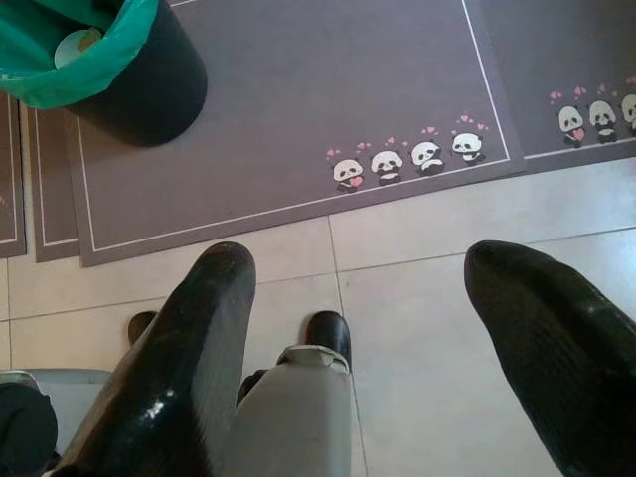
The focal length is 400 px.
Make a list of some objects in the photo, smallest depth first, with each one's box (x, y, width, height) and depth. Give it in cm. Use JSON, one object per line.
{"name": "green plastic bag", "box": [0, 0, 160, 109], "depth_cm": 57.5}
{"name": "gray panda mat", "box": [68, 0, 457, 265], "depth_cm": 68.2}
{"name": "gray panda mat", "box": [27, 109, 53, 153], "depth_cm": 70.6}
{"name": "gray panda mat", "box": [0, 92, 26, 166], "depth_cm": 71.5}

